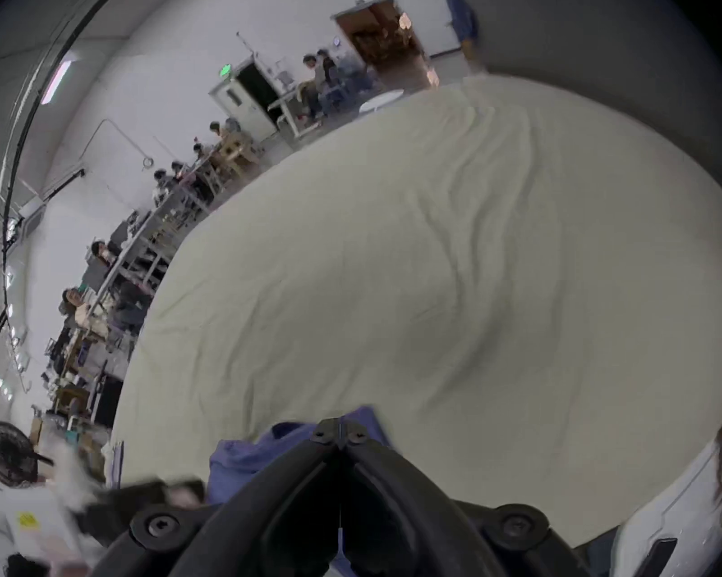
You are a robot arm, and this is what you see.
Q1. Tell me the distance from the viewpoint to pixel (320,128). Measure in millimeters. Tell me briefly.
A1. The z-distance from the camera to pixel (320,128) is 3571 mm.

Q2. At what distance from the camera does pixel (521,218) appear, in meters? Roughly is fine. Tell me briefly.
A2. The estimated depth of pixel (521,218) from the camera is 0.34 m.

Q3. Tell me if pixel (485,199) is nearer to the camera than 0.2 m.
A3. Nope.

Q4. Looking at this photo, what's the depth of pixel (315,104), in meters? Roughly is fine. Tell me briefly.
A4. From the lens, pixel (315,104) is about 3.94 m away.

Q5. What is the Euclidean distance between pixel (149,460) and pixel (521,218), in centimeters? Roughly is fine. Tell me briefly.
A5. Measured point to point, pixel (149,460) and pixel (521,218) are 91 cm apart.

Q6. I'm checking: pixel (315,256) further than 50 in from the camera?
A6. Nope.

